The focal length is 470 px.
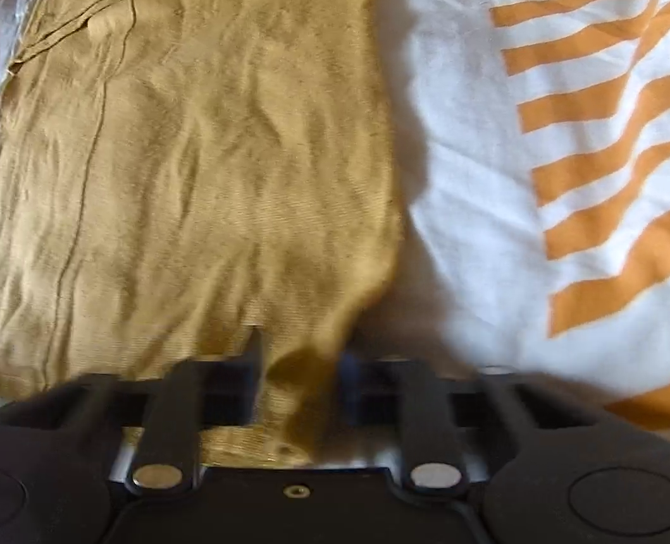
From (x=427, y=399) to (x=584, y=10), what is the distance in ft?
0.596

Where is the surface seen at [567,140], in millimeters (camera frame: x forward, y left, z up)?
(153, -86, 46)

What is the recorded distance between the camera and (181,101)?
234mm

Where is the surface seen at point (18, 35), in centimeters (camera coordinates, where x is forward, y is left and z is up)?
(40.9, 36.9, 27.2)

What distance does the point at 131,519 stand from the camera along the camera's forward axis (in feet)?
0.164

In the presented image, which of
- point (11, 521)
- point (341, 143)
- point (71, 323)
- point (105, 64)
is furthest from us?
point (105, 64)

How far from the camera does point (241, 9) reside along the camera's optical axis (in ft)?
0.776

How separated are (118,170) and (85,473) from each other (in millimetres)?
222

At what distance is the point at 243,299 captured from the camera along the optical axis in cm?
18.7

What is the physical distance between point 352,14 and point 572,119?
0.112m

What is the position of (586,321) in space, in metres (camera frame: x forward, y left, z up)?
(0.131, -0.077, -0.016)

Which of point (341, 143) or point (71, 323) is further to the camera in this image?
point (71, 323)

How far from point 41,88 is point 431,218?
36.2 centimetres

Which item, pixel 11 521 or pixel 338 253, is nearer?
pixel 11 521

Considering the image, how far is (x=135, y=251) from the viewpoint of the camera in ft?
0.721

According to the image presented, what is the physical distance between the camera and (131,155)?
9.39 inches

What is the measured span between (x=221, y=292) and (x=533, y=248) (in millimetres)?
123

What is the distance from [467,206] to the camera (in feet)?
0.546

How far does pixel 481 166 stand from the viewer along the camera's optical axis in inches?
6.57

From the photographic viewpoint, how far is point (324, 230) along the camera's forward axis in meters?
0.182

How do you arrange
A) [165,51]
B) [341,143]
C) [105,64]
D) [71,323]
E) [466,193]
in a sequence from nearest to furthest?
[466,193], [341,143], [71,323], [165,51], [105,64]

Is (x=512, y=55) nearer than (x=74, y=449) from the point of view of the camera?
No

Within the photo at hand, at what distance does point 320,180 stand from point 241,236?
42 millimetres
